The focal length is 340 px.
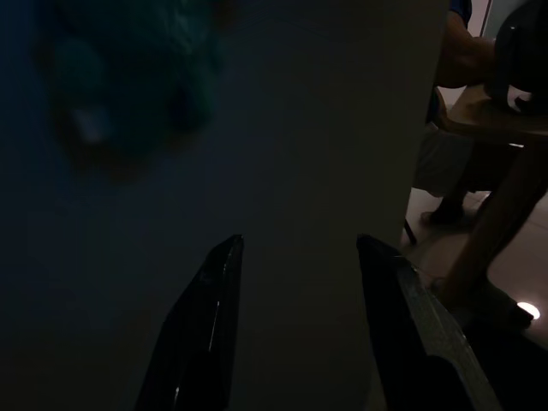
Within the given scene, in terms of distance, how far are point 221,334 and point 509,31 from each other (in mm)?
646

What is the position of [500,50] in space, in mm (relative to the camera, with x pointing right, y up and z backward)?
(355, 250, -535)

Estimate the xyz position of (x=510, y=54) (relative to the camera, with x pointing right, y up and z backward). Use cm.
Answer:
(36.2, 23.9, -52.2)

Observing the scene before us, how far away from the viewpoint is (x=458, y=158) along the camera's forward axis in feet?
2.847

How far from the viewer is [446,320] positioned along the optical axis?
0.076 m

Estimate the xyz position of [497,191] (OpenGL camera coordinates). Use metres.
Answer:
(0.513, 0.038, -0.784)

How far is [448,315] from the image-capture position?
79mm

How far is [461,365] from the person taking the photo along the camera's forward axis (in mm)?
62

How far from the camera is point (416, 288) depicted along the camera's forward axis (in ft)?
0.266

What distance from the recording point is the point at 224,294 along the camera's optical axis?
3.23 inches

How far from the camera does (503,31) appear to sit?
0.522 metres

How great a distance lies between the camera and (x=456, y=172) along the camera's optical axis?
883 mm

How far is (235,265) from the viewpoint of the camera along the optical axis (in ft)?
0.320

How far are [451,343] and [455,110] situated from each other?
0.618 m
